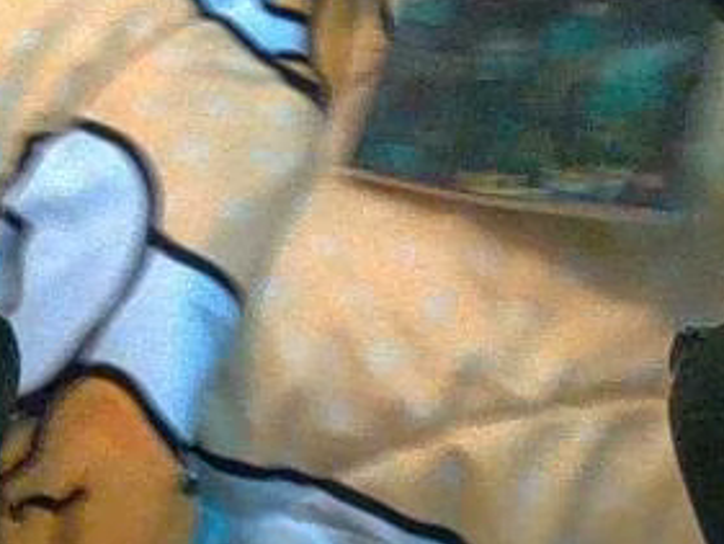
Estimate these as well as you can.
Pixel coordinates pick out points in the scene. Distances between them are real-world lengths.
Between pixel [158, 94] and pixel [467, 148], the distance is 126 mm.
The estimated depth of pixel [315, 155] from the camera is 423 mm.
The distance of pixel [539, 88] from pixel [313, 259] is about 102 mm.
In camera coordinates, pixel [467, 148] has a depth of 384 mm.
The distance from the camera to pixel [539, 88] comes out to 368 mm.
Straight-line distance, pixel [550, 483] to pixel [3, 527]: 212 mm.
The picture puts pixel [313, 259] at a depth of 393 mm.
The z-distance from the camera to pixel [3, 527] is 404 mm.
